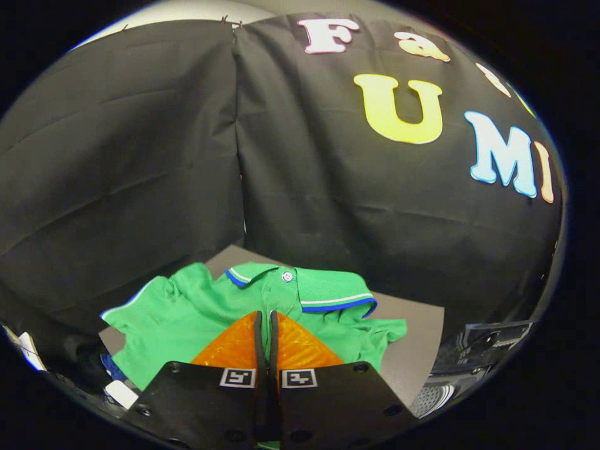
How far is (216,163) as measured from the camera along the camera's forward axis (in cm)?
65.5

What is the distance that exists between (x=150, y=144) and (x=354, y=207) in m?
0.745

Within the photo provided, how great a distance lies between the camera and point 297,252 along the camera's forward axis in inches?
35.60

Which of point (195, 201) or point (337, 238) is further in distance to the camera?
point (337, 238)

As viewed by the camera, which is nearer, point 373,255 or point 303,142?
point 303,142

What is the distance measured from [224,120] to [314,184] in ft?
1.433

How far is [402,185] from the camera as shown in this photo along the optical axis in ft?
2.092

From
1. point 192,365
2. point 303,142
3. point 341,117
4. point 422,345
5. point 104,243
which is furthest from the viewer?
point 303,142

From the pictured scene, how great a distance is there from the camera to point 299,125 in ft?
2.141

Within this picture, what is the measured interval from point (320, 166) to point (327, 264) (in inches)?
18.67

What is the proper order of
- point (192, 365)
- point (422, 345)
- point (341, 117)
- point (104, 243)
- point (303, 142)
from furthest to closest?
point (303, 142) > point (341, 117) > point (104, 243) > point (422, 345) > point (192, 365)

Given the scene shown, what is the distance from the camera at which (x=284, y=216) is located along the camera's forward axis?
0.838m

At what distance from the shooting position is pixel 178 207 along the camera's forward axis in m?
0.603

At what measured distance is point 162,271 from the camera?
24.08 inches

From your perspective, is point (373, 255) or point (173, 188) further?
point (373, 255)

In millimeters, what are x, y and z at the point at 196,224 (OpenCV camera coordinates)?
(-370, -4, 669)

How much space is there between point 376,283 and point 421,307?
2.020 feet

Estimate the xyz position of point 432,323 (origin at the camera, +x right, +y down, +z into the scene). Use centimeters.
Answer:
(19.1, 14.9, 20.7)

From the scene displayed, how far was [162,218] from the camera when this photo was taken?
1.882 feet

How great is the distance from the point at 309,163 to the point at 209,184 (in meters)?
0.370

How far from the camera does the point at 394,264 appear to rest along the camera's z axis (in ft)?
2.447

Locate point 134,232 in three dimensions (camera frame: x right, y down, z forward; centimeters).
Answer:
(-53.6, 2.3, 50.9)

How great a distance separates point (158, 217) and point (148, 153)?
0.827 ft
